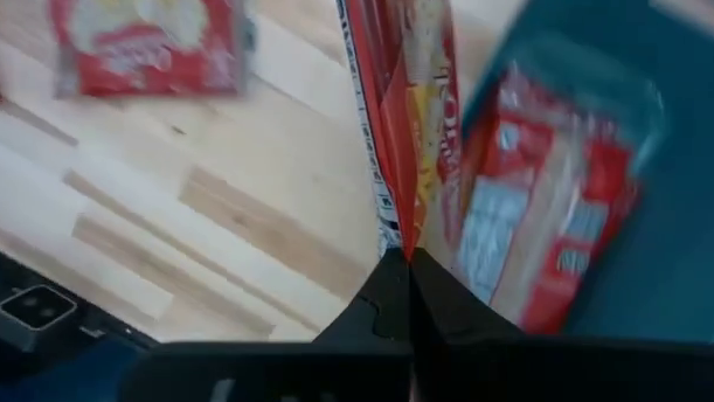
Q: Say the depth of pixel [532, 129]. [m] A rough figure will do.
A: 0.28 meters
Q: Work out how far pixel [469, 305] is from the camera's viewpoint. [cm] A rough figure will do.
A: 7 centimeters
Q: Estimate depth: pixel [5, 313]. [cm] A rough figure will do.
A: 32 centimeters
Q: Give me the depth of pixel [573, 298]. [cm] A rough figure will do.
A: 30 centimeters
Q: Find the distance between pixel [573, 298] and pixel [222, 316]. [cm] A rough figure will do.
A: 30 centimeters
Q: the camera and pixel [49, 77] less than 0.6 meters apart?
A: yes
